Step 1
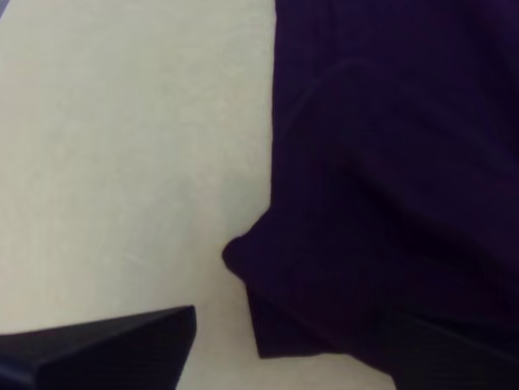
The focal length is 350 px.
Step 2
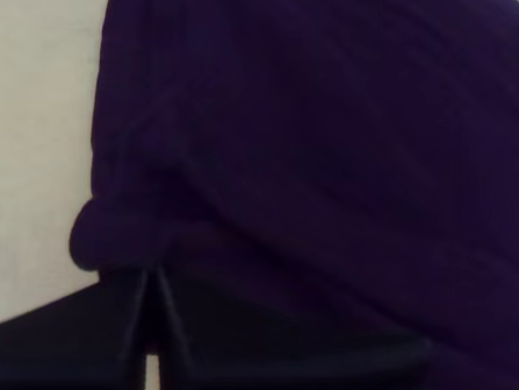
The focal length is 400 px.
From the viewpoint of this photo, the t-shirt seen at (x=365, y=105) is 23 centimetres away.
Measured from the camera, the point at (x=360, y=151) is 23 centimetres away.
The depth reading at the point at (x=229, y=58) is 22 centimetres.
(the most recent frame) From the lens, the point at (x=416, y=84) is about 26 centimetres away.
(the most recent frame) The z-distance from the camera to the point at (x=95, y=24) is 21 centimetres.
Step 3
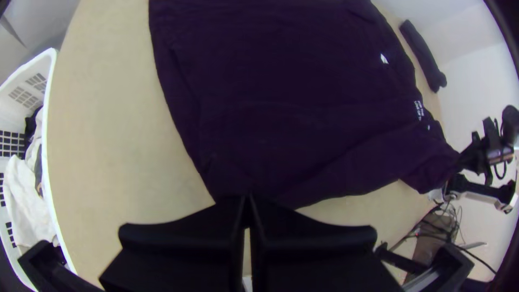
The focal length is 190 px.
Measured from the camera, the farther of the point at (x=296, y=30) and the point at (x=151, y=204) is the point at (x=296, y=30).
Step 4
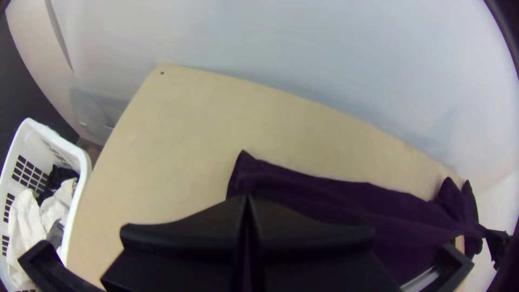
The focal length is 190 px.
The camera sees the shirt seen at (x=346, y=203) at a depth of 24 centimetres.
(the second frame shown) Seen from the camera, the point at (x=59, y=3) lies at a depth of 20 centimetres.
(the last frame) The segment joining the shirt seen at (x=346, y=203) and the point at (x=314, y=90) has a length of 21 centimetres.
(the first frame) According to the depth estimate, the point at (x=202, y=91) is 15 centimetres from the camera.
